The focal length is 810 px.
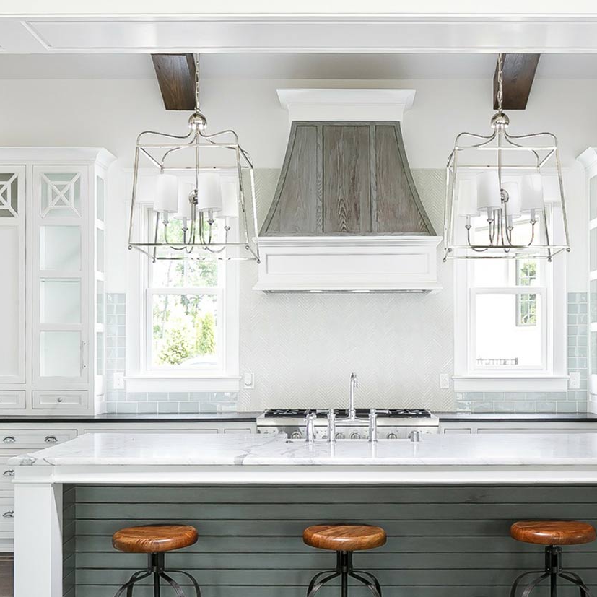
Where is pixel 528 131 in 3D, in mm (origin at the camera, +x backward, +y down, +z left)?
(-5996, -1262, -1734)

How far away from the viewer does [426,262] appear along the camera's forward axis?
5.44 meters

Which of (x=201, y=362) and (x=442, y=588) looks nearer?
(x=442, y=588)

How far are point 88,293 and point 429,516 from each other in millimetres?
2998

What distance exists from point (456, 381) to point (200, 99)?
285 cm

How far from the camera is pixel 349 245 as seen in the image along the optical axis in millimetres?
5441

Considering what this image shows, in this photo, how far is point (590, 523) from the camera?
149 inches

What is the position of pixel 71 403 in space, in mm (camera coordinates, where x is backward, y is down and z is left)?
(-5703, 714, 1551)

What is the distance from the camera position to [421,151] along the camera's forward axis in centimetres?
603

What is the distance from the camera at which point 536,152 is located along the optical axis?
18.5ft

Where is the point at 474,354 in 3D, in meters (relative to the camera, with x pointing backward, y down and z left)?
(-6.09, 0.43, -1.33)

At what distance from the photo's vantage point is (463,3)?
190 cm

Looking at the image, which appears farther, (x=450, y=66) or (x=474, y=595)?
(x=450, y=66)

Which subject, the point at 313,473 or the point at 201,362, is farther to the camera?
the point at 201,362

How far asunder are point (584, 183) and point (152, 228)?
326 cm

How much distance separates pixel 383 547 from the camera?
150 inches

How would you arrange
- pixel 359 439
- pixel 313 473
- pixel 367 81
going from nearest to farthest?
pixel 313 473
pixel 359 439
pixel 367 81

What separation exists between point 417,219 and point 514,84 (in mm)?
1294

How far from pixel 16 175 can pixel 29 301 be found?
870 millimetres

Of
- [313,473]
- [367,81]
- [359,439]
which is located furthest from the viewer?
[367,81]

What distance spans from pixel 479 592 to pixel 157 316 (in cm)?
336

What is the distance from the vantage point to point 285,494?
12.6 ft

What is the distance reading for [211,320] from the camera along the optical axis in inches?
245
